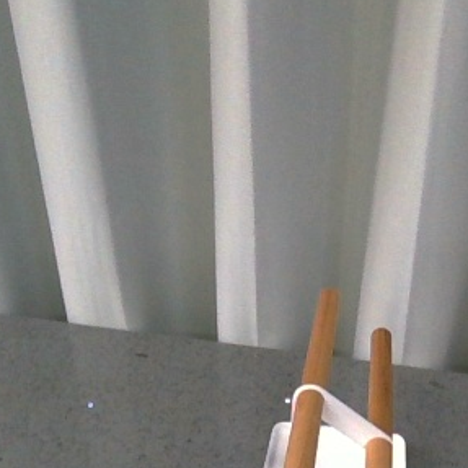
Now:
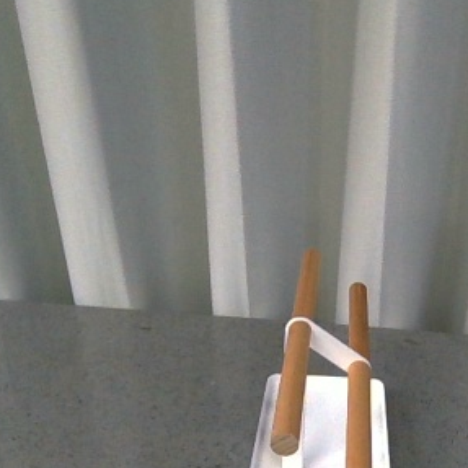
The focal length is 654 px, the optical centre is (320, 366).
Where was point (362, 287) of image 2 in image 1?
[386, 334]
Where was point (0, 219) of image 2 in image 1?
out of view
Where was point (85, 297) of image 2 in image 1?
[78, 314]
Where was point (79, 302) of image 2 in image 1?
[71, 319]
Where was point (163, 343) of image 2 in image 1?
[160, 374]
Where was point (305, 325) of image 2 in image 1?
[317, 394]
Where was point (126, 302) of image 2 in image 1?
[122, 322]
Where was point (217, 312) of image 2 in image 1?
[223, 338]
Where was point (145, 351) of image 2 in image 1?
[139, 383]
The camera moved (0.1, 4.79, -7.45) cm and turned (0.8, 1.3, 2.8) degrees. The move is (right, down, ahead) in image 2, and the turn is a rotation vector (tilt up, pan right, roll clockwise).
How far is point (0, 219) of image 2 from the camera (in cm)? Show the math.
Same point in image 1: out of view, so can't triangulate
Depth by eye ~ 70.3 cm
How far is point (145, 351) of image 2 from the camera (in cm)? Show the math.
Same point in image 1: (139, 383)
Lens distortion: small
Without the rotation = (139, 383) rotated by (-0.8, -1.3, -2.8) degrees = (124, 402)
Disparity in y = 402 - 351 = 51 px
Pixels from centre = 402 - 366 = 36 px
Depth = (focal length * move down - pixels from centre * move ahead) / disparity = (654 * 4.79 - 36 * (-7.45)) / 51 = (3132.66 - (-268.2)) / 51 = 3400.86 / 51 = 66.7 cm
